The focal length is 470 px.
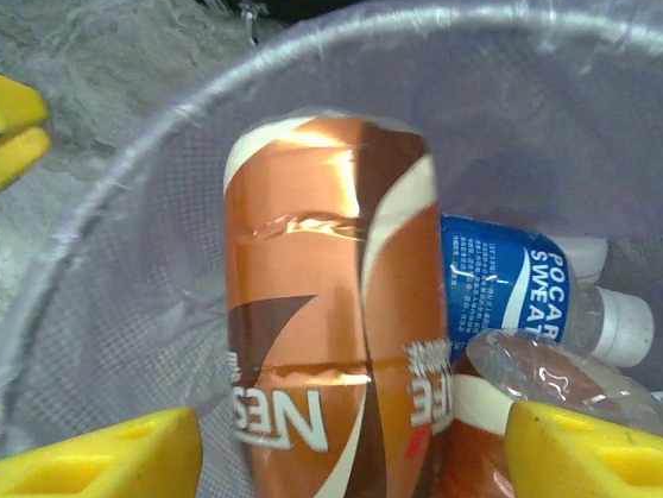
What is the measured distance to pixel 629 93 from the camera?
118 millimetres

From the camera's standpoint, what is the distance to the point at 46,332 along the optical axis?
0.505 ft

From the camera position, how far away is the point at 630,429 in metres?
0.075

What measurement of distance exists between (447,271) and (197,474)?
103 millimetres

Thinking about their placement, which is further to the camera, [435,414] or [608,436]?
[435,414]

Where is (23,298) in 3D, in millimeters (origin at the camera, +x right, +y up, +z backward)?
(-99, -16, -152)

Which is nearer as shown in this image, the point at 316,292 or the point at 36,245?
the point at 316,292

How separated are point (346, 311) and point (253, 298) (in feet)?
0.072

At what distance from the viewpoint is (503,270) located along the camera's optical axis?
0.529ft

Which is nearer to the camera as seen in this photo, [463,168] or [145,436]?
[145,436]

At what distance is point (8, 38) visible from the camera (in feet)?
2.043

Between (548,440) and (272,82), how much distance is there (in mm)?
124

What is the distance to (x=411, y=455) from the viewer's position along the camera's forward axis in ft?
0.336

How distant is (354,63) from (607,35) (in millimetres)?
67

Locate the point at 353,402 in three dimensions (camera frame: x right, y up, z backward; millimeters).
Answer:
(5, -32, -98)

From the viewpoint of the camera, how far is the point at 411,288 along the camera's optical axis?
0.107 metres

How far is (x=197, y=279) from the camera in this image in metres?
0.202

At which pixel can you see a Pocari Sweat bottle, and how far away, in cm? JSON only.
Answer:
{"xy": [502, 288], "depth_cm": 15.9}

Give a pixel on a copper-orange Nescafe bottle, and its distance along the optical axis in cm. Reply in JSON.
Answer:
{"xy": [323, 323], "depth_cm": 10.1}
